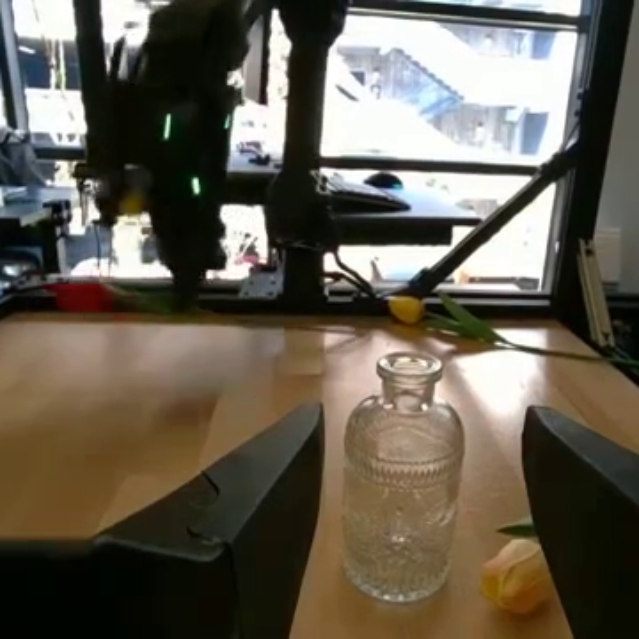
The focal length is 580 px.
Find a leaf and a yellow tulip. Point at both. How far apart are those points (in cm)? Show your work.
Leaf: at (473, 325), depth ~ 75.8 cm
Yellow tulip: at (517, 586), depth ~ 30.6 cm
Offset across the image ~ 15.0 cm
Depth offset = 75.8 - 30.6 = 45.2 cm
Straight-line distance = sqrt(offset across the image**2 + depth offset**2) = sqrt(15.0**2 + 45.2**2) = 47.6 cm
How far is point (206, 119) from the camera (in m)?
0.453
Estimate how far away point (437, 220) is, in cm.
136.6
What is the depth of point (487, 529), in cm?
39.5
